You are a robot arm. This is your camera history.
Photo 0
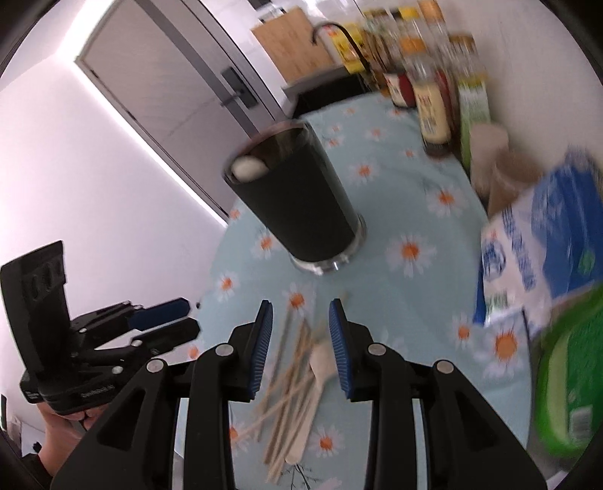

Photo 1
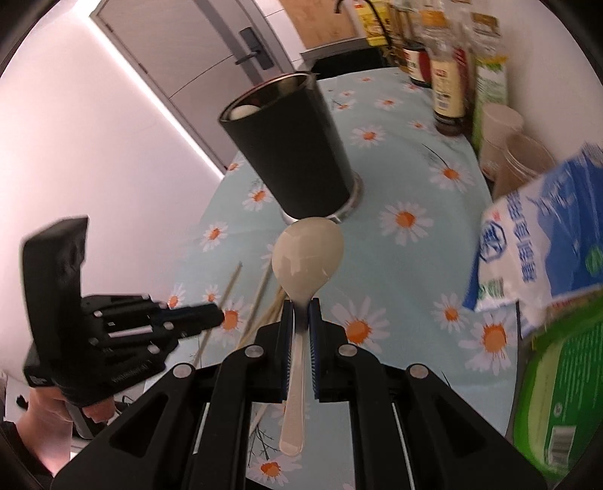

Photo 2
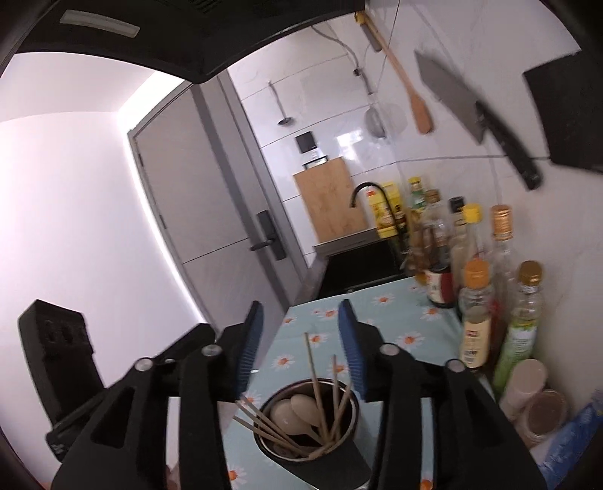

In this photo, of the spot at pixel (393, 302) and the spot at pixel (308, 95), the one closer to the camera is the spot at pixel (393, 302).
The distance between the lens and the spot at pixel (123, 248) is 1.173 m.
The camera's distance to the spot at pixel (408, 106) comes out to 0.470 m.
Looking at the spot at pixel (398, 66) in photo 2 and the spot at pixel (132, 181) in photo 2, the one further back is the spot at pixel (132, 181) in photo 2.
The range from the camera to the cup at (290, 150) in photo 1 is 0.200 m.
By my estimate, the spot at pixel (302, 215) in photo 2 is 1.167 m from the camera.
